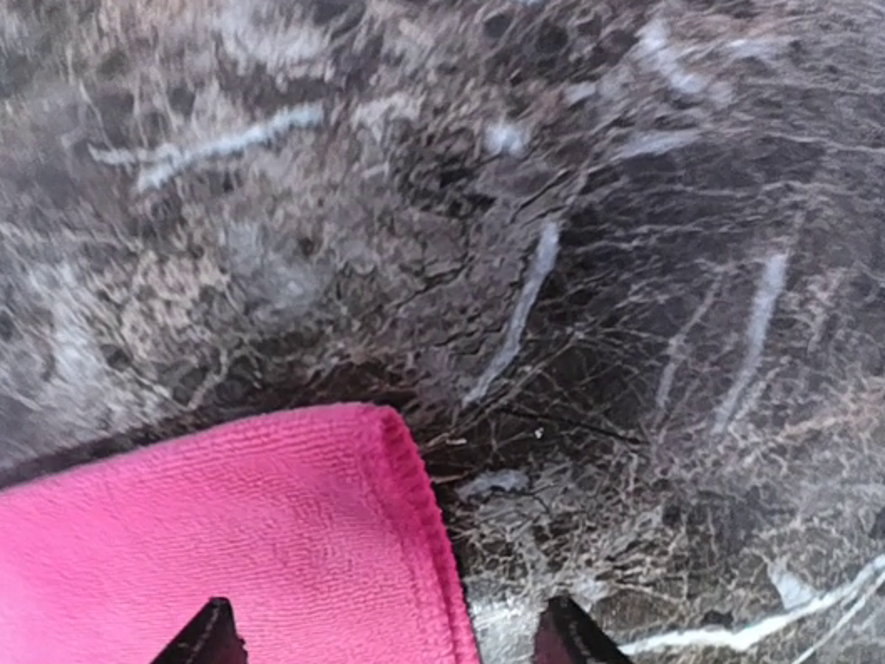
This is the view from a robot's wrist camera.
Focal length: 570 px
Operator: how far left right up down to get on the pink towel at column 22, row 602
Use inches.
Robot: left: 4.2 inches, then down: 1.6 inches
Operator: Looking down the gripper's axis, how far ahead of the tips is the pink towel, in inches?
Robot: ~0.9 inches
